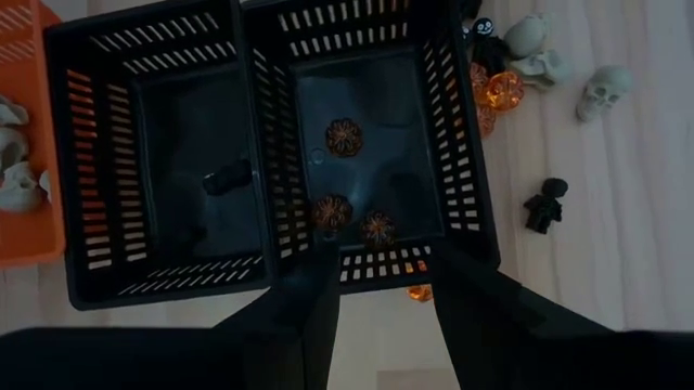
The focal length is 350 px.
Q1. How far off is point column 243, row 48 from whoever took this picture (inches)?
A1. 7.1 in

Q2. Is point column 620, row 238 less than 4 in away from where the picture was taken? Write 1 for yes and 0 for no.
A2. 0

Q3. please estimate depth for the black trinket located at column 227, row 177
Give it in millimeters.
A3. 232 mm

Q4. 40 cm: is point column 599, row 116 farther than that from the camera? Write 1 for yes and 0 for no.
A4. 0

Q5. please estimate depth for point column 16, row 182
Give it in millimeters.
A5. 230 mm

